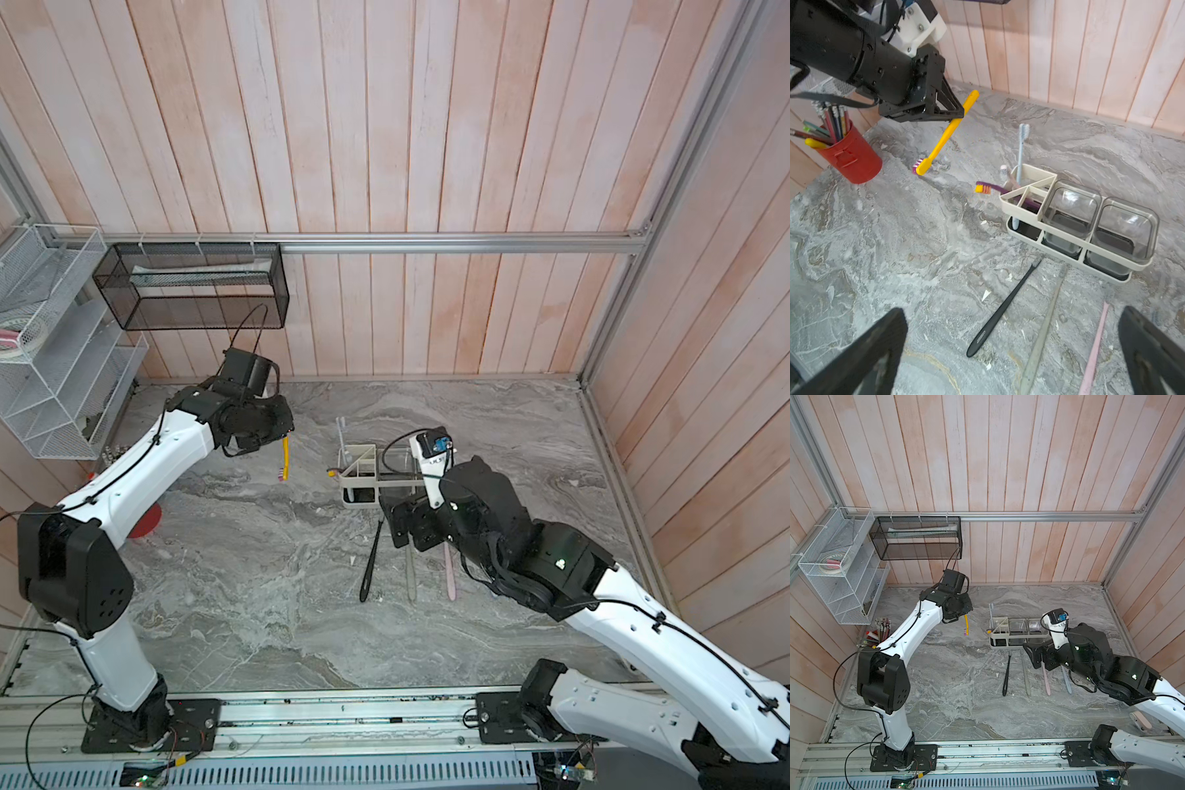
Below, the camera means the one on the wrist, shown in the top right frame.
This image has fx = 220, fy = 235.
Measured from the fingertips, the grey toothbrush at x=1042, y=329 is 297 millimeters away.
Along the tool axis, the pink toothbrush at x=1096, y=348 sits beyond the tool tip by 137 millimeters.
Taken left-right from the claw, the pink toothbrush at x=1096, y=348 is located 120 millimeters to the right.
